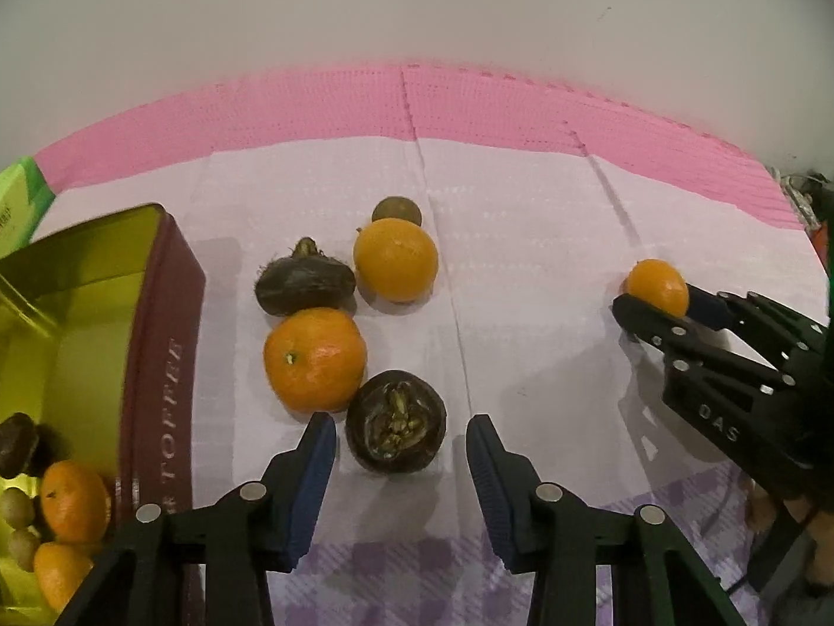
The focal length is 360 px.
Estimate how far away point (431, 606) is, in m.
0.111
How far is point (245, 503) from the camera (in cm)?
7.0
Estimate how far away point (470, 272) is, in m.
0.187
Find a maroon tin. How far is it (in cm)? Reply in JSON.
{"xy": [162, 354], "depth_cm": 12.3}
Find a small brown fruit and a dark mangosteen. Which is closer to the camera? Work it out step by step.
Small brown fruit: pixel (396, 210), depth ≈ 17.9 cm
Dark mangosteen: pixel (396, 422), depth ≈ 12.8 cm
Depths: 12.8 < 17.9
Answer: dark mangosteen
